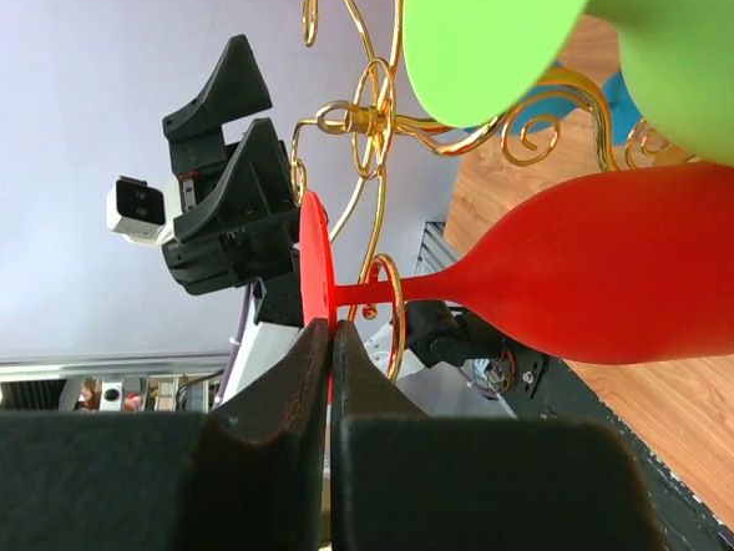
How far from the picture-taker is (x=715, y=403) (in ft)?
1.312

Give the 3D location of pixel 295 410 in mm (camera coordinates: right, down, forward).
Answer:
(-12, 23, 81)

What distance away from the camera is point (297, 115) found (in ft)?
2.545

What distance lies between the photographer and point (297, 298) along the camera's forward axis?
52.3cm

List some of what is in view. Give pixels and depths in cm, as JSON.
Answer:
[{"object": "rack", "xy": [370, 116], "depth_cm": 22.7}]

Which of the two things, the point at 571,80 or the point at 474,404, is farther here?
the point at 474,404

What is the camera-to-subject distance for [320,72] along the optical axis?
75.3cm

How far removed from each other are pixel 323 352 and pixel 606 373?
0.479 m

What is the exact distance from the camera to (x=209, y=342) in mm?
927

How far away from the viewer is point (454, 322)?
0.617 m

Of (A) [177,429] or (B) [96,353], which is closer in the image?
(A) [177,429]

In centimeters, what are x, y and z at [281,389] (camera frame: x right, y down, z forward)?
(-1.6, 2.1, 9.1)

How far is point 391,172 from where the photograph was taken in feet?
2.850

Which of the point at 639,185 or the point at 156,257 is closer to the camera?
the point at 639,185

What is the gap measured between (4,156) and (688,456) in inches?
35.86

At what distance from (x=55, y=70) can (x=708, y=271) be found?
0.789m

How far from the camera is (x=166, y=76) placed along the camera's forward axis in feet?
2.282

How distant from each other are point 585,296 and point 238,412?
0.379ft
